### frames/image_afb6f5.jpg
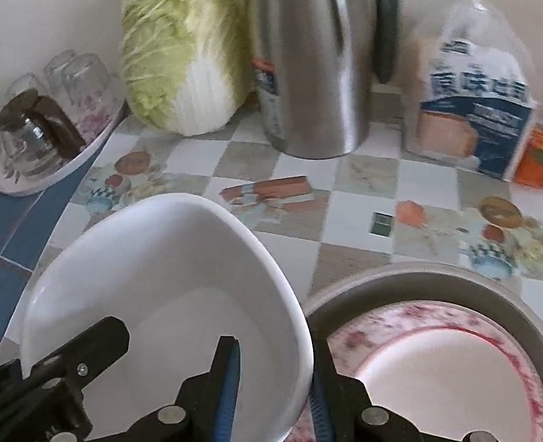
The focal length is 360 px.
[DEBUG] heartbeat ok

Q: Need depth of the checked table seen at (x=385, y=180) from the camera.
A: 35.9 centimeters
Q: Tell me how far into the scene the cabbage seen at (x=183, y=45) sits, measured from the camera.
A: 30.8 centimeters
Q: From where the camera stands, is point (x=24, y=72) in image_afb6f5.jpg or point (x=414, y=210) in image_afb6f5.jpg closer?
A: point (x=414, y=210) in image_afb6f5.jpg
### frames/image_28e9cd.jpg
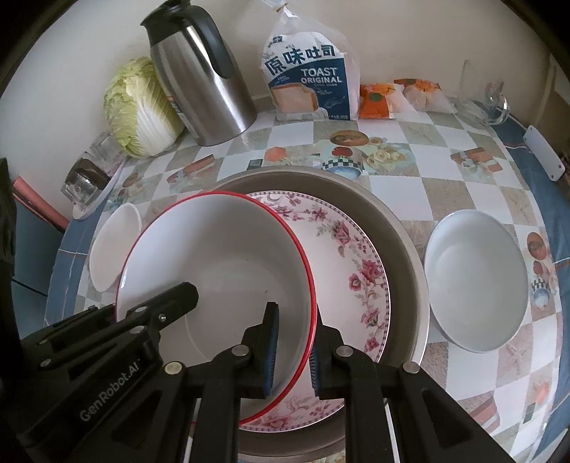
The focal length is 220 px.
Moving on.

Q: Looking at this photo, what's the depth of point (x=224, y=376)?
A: 6.2 centimeters
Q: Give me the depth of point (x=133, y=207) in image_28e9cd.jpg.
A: 21.4 centimeters
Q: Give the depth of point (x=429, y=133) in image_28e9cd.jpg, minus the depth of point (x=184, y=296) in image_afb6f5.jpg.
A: 7.0 centimeters
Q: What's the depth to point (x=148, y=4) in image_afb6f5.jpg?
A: 28.7 centimeters
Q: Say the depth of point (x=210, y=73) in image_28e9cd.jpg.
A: 22.1 centimeters
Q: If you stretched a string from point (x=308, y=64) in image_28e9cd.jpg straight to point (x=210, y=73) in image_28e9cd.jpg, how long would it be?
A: 13.9 centimeters
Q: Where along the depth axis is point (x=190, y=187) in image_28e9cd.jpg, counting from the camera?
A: 29.0 centimeters
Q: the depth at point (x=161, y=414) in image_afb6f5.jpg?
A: 7.4 centimeters
